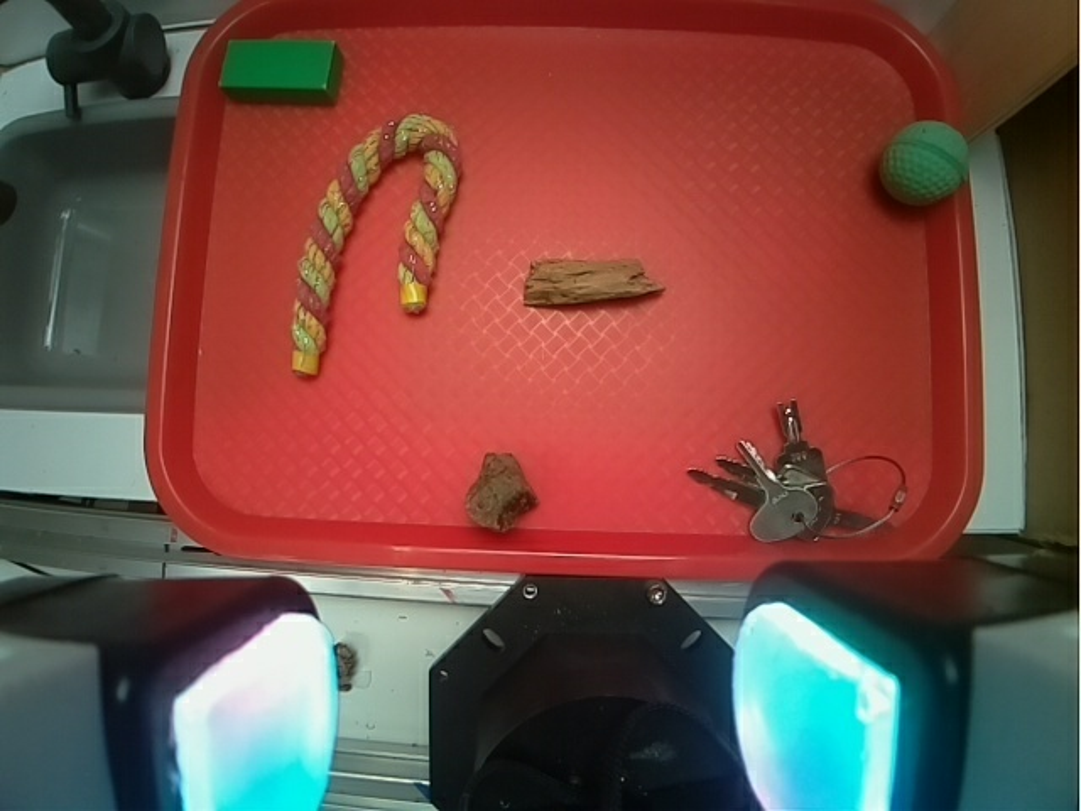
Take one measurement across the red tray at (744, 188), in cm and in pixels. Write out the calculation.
Real span ~ 42.4 cm
Edges: (159, 289), (975, 289)
Apparent span = 975 - 159 = 816 px
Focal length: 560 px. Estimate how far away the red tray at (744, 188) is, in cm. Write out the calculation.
Depth = focal length * real span / apparent span = 560 * 42.4 / 816 = 29.1 cm
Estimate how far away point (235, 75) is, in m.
0.29
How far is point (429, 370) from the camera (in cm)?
29.0
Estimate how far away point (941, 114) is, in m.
0.28
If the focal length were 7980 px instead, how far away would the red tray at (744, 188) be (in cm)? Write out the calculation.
Depth = focal length * real span / apparent span = 7980 * 42.4 / 816 = 414.6 cm
